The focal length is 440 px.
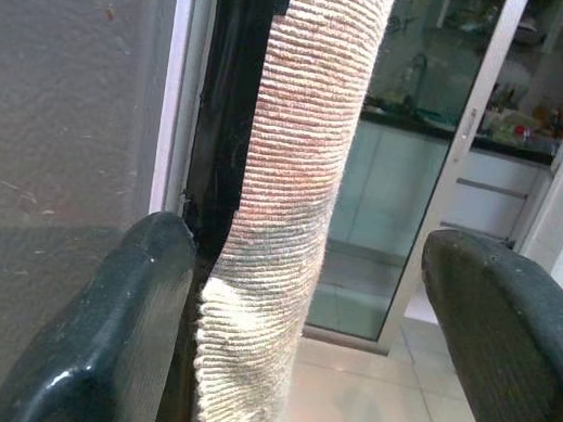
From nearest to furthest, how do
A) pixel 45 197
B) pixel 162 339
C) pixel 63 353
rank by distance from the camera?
pixel 63 353 → pixel 162 339 → pixel 45 197

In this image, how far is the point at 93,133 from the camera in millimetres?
96

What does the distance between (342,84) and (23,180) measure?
0.077 meters

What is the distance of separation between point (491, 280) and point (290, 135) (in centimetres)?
4.9

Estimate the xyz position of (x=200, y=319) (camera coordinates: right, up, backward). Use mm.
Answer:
(-19, -26, -106)

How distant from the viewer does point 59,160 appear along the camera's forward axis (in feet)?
0.326

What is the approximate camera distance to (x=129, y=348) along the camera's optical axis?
0.063 metres

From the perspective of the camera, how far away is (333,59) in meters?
0.092

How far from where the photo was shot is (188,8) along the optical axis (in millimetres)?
87

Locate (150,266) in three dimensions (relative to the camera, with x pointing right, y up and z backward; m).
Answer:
(-0.023, -0.010, -0.077)

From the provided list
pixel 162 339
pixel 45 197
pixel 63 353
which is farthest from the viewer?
pixel 45 197

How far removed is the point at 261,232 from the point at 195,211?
0.053 ft

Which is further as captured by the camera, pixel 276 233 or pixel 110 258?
pixel 276 233

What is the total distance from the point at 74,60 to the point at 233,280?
0.195 feet

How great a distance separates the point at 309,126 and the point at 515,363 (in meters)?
0.059

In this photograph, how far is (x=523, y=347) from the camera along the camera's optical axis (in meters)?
0.065

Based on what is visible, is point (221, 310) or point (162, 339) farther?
point (221, 310)

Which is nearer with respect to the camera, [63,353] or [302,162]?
[63,353]

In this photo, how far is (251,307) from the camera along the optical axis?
0.111 meters

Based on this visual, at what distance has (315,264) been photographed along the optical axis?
0.402 ft

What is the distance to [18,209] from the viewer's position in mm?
105

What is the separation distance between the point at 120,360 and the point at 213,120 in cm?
5.1

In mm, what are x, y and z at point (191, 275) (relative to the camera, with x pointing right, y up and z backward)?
(-21, -15, -101)
